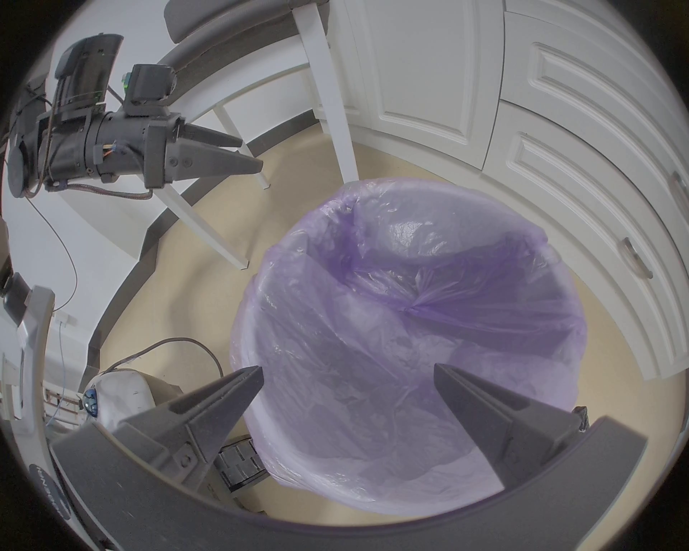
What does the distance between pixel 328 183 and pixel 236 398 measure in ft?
2.030

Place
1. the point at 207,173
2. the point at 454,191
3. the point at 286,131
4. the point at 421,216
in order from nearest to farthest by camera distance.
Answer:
the point at 207,173 → the point at 454,191 → the point at 421,216 → the point at 286,131

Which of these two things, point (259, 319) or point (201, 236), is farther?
point (201, 236)

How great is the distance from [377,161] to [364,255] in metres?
0.559

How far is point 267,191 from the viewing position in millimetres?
641

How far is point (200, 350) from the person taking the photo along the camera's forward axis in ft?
1.281

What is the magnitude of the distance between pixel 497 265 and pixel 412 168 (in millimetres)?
522

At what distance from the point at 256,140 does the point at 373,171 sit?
73.3 centimetres

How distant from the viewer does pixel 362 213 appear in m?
0.162

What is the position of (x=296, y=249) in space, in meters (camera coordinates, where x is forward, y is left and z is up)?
(0.150, 0.040, 0.022)

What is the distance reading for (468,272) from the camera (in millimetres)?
163

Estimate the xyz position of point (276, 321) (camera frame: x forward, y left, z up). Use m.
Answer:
(0.127, 0.049, -0.032)

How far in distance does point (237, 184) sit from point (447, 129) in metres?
0.865

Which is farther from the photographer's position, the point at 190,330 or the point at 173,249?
the point at 173,249

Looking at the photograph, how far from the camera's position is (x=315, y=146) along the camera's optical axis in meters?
0.746

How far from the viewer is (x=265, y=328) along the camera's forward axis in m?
0.120

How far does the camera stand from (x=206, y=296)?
470 mm

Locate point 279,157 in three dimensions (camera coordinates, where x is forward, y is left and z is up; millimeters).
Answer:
(779, 314, 574)

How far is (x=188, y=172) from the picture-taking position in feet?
0.305

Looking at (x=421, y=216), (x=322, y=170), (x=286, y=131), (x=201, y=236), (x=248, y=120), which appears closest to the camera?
(x=421, y=216)

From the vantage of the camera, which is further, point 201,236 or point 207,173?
point 201,236

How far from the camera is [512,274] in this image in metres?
0.122

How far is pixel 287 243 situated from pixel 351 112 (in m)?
0.698
